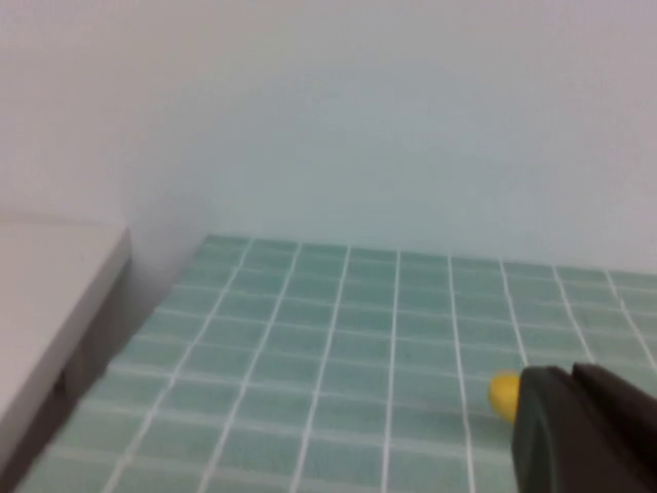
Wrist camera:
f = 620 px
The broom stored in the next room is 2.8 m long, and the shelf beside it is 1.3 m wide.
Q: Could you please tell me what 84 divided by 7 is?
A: It is 12
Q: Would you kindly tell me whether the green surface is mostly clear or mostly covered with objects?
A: Mostly clear
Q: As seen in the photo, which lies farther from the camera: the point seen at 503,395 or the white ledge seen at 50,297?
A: The white ledge
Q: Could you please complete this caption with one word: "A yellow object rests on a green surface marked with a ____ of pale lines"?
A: Grid
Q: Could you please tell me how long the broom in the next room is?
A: 2.8 m
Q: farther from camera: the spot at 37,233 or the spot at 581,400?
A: The spot at 37,233
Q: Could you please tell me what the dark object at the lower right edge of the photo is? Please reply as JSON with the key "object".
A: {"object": "part of the gripper"}
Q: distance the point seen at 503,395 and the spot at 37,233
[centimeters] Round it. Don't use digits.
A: Fifty-two centimetres
